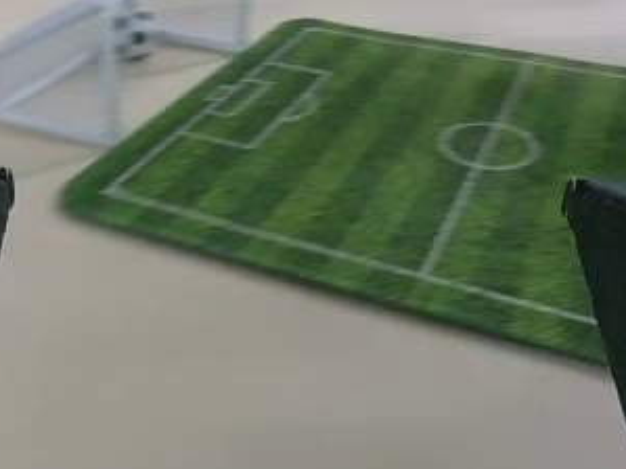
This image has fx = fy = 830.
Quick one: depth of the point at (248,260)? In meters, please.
about 0.245m
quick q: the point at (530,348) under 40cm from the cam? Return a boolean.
true
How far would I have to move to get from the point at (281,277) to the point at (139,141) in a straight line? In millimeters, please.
about 96mm
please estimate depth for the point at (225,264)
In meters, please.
about 0.245m
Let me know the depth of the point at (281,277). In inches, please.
about 9.5in
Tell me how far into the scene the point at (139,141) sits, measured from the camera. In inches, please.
about 11.9in
